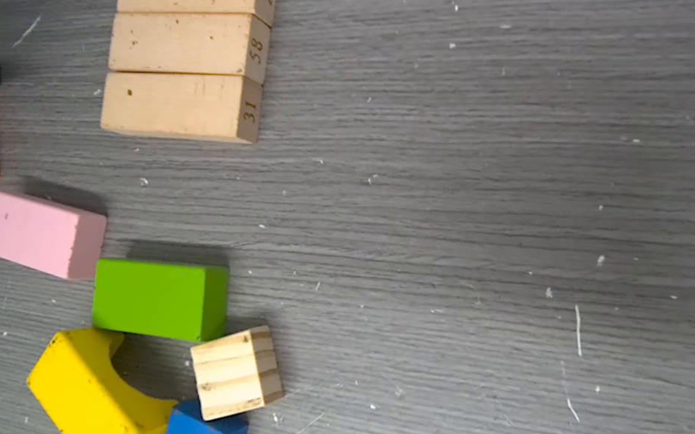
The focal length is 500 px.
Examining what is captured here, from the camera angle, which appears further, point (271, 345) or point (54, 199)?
point (54, 199)

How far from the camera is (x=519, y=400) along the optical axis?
0.566ft

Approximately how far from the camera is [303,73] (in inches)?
8.84

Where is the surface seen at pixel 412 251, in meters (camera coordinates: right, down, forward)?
(0.027, 0.013, 0.196)

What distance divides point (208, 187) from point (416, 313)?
0.112 m

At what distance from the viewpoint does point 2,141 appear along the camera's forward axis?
1.002 ft

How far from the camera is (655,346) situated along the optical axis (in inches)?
6.02

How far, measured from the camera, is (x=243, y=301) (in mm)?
229

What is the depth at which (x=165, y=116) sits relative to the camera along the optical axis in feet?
0.776

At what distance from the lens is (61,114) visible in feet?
0.943

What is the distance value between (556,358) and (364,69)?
13.2 cm

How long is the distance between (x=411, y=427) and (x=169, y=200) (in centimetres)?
14.8

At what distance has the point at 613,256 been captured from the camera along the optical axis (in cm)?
16.1

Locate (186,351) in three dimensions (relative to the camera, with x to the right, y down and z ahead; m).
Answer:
(-0.069, 0.057, 0.241)

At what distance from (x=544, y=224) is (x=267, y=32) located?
0.143 meters

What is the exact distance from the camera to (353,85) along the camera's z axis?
213mm

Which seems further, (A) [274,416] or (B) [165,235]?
(B) [165,235]

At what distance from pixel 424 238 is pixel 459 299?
26mm

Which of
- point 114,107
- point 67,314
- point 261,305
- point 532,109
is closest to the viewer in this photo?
point 532,109

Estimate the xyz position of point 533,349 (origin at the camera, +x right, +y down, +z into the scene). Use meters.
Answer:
(0.068, 0.045, 0.172)

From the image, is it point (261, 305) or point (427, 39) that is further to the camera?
point (261, 305)

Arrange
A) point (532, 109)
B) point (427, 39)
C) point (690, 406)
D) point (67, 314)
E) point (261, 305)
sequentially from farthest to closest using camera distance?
1. point (67, 314)
2. point (261, 305)
3. point (427, 39)
4. point (532, 109)
5. point (690, 406)

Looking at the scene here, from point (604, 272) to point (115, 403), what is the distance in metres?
0.197
